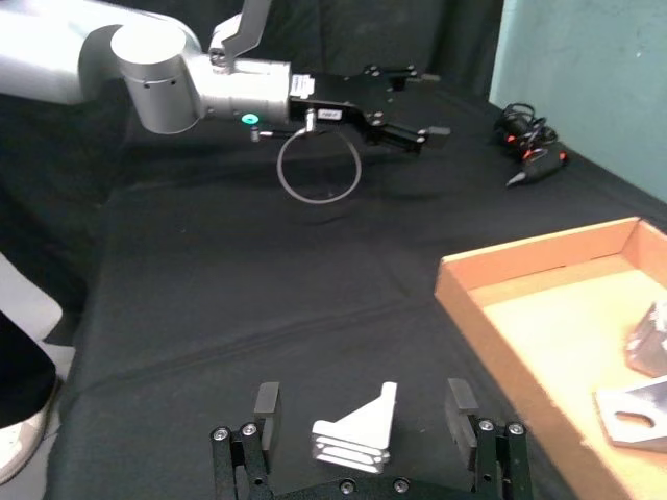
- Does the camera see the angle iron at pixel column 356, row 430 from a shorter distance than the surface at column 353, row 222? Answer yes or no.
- Yes
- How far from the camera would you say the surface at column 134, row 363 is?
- 11.3 inches
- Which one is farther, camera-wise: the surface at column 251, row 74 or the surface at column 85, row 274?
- The surface at column 85, row 274
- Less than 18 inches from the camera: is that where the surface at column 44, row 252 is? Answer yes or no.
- No
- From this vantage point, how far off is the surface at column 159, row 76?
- 13.3 inches
